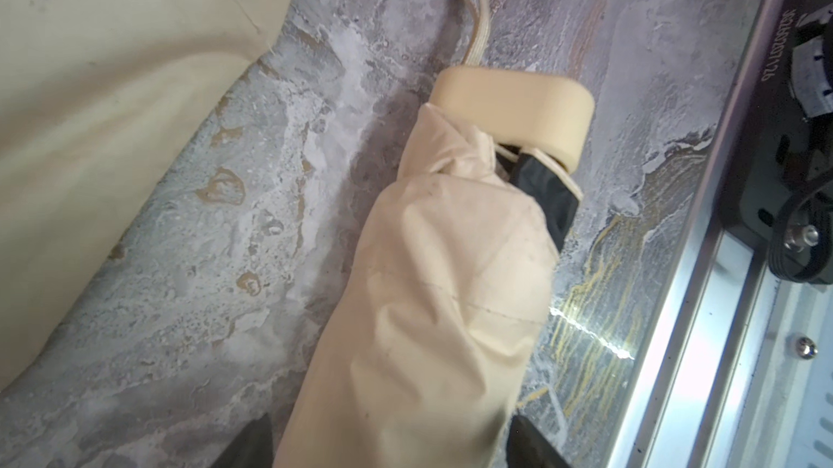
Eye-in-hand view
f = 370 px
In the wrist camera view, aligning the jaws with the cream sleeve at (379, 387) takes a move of 0 cm left and 1 cm up.
